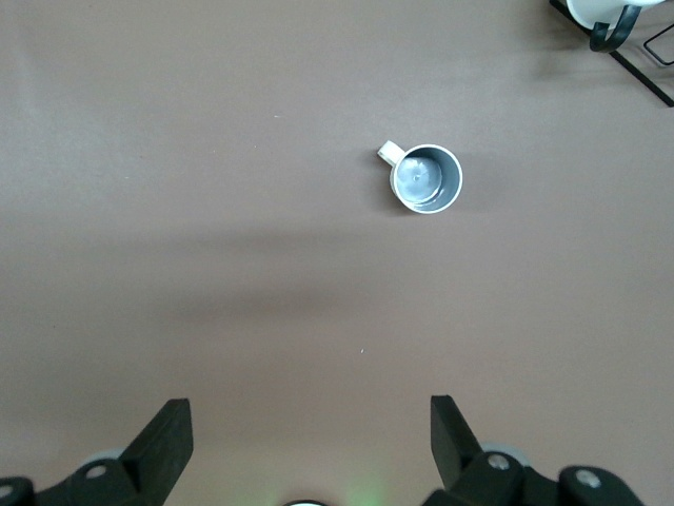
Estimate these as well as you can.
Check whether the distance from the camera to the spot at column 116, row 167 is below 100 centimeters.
yes

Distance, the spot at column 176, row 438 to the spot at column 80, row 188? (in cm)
approximately 59.4 centimeters

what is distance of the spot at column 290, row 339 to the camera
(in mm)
approximately 638 millimeters

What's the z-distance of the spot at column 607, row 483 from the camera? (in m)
approximately 0.093 meters

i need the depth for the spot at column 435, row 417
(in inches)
approximately 5.5 inches

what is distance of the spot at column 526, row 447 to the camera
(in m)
approximately 0.658 meters

